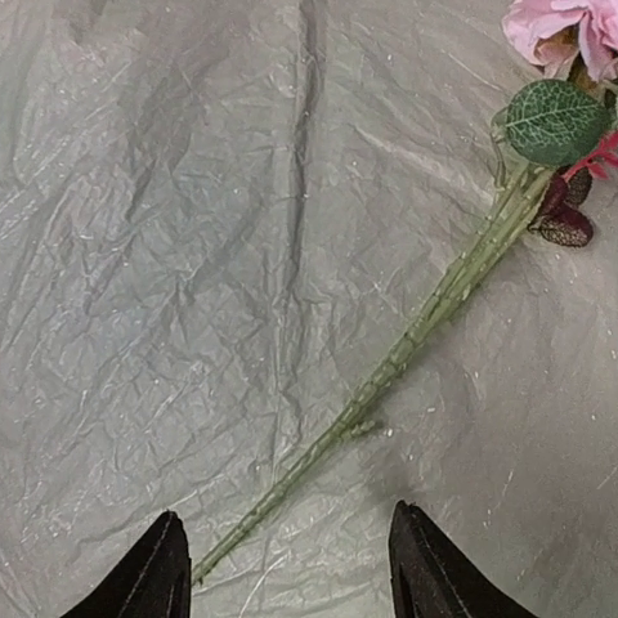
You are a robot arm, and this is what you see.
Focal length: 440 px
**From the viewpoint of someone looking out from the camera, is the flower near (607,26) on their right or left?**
right

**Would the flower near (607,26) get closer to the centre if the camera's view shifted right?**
yes

